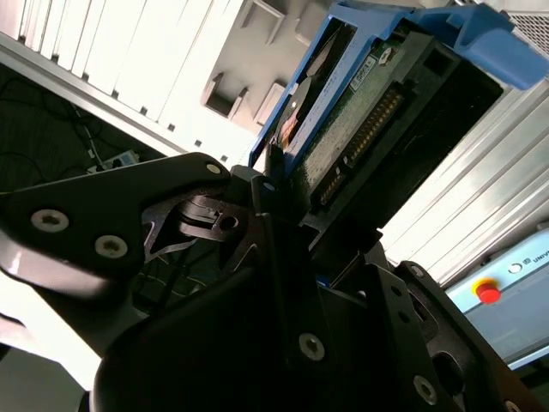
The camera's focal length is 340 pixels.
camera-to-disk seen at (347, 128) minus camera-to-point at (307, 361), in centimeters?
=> 4.9
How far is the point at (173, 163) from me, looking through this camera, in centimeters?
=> 10.7
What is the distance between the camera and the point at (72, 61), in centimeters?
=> 41.4
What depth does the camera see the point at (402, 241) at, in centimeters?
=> 51.7
